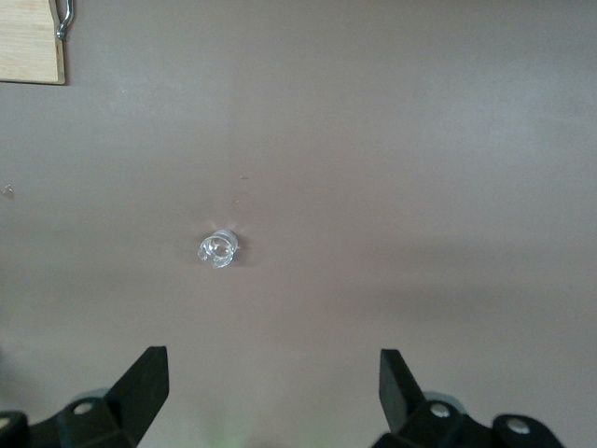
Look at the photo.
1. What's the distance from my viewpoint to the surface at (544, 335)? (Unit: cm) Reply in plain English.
Its depth is about 61.6 centimeters.
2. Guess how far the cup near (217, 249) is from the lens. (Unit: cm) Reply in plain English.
The cup near (217, 249) sits about 58.8 centimeters away.
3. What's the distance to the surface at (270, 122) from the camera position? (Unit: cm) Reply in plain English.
Estimated at 54.7 centimeters.
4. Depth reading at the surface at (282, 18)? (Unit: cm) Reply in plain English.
Estimated at 51.7 centimeters.
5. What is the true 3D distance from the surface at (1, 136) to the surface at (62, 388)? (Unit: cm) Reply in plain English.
roughly 43.8 centimeters
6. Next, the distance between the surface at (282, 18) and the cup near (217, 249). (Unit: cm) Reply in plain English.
The distance is about 36.2 centimeters.
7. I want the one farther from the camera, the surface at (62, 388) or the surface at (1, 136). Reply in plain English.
My answer is the surface at (62, 388).
